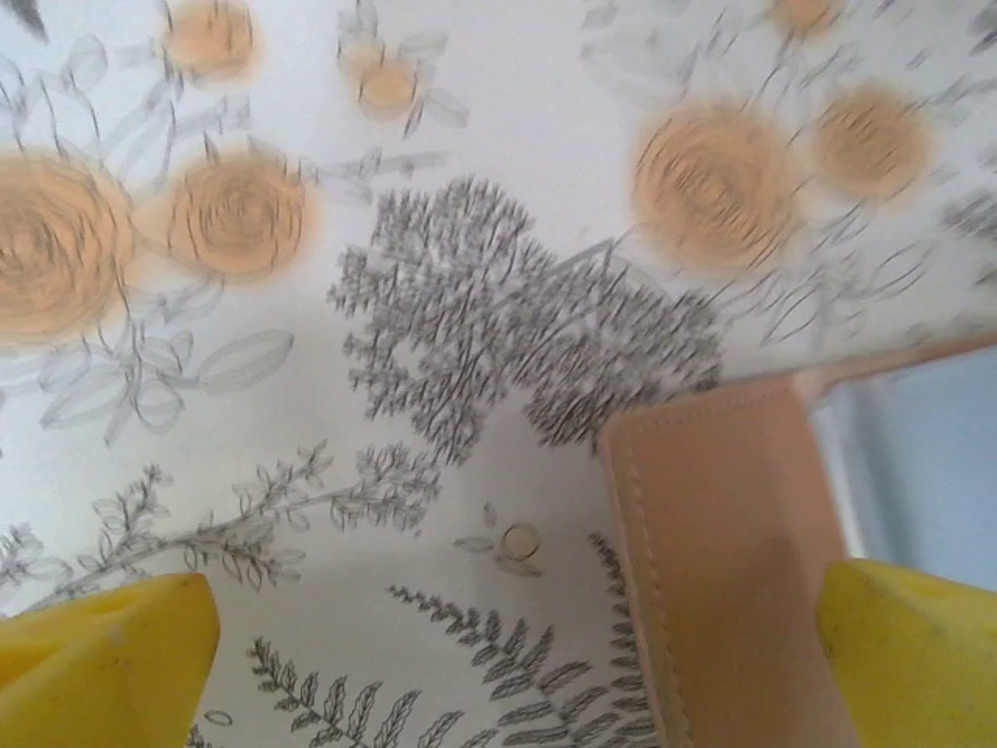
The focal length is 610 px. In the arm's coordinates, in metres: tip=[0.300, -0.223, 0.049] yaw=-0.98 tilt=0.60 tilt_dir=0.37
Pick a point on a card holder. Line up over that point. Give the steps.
Card holder: at (728, 530)
Spot straight below the gripper: (491, 560)
Offset right in the image ≈ 0.045 m
Offset up in the image ≈ 0.006 m
Image right, in the arm's axes = (cos(yaw), sin(yaw)) = (cos(-0.98), sin(-0.98)) = (0.557, -0.830)
Image up, in the arm's axes = (-sin(yaw), cos(yaw)) = (0.830, 0.557)
Move = offset right · image right + offset up · image up = 0.045 · (0.557, -0.830) + 0.006 · (0.830, 0.557) = (0.030, -0.034) m
New position = tip + move = (0.300, -0.223) + (0.030, -0.034) = (0.330, -0.257) m
Distance to move = √(0.030² + (-0.034)²) = 0.045 m
Lined up to begin with (within 0.02 m)? 0.045 ≥ 0.02, so no
